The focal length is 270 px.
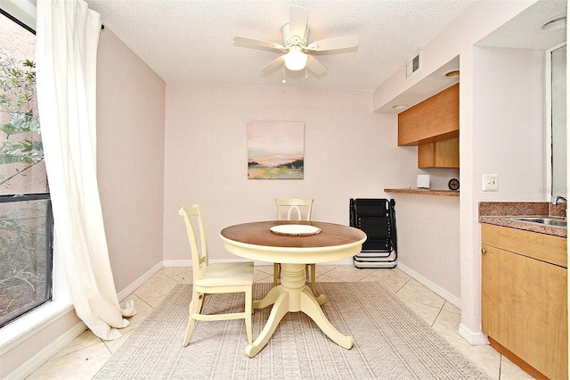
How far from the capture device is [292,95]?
150 inches

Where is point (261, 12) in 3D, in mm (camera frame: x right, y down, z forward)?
(-186, -1404, 2152)

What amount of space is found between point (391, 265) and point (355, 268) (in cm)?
51

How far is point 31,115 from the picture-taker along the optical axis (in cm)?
176

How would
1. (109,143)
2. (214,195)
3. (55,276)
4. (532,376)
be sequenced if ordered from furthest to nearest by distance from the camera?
1. (214,195)
2. (109,143)
3. (55,276)
4. (532,376)

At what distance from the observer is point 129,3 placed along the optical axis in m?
2.07

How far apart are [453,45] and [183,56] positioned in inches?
101

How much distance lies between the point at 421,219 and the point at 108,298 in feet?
10.6

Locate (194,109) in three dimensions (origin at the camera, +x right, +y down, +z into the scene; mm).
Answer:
(-1232, -1099, 3713)

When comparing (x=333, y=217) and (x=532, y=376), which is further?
(x=333, y=217)

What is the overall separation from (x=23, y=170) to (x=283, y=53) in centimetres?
222

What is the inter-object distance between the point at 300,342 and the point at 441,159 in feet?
9.53

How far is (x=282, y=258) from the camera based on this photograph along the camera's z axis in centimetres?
164

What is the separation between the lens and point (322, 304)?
2527 mm

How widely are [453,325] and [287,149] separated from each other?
2.65 m

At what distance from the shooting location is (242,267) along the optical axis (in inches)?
83.6

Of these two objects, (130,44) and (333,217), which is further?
(333,217)

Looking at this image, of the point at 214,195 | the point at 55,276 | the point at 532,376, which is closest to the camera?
the point at 532,376

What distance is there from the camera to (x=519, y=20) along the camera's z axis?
5.50 ft

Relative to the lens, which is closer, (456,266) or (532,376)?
(532,376)

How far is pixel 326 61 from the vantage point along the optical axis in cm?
302

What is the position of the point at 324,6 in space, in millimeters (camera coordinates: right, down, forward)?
(304, -1404, 2090)

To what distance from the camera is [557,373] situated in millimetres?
1438
